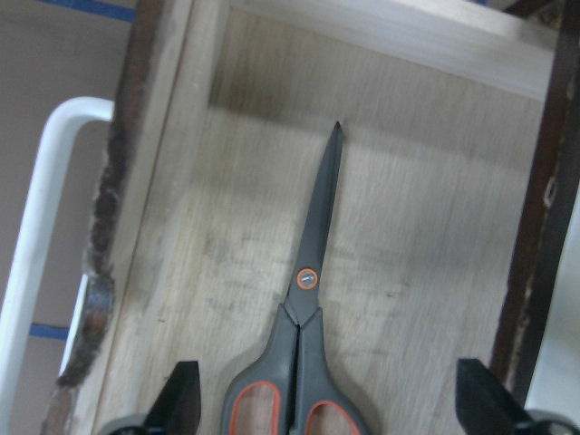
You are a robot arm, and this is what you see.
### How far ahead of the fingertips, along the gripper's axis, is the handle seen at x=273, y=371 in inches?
1.9 inches

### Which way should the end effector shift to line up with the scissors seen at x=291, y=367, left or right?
left

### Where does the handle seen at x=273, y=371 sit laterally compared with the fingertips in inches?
left 0.9 inches

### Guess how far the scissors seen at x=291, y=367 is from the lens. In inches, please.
8.4 inches

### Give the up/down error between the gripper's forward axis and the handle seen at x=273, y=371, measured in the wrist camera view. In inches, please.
down 1.0 inches

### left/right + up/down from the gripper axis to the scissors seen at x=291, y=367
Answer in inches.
left 0.5 inches and down 0.9 inches

